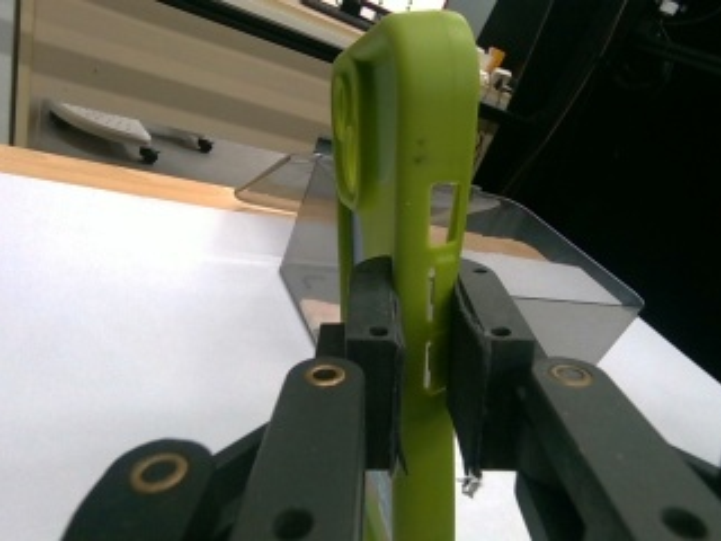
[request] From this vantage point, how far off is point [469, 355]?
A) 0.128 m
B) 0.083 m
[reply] B) 0.083 m
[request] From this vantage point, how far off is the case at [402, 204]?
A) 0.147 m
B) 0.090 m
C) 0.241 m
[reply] B) 0.090 m
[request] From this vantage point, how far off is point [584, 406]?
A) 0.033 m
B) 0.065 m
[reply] B) 0.065 m
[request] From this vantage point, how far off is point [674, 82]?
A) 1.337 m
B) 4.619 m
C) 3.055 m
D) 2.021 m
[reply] A) 1.337 m
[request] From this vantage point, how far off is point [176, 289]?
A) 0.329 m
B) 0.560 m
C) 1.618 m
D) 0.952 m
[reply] A) 0.329 m
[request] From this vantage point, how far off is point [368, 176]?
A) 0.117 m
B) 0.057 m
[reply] A) 0.117 m
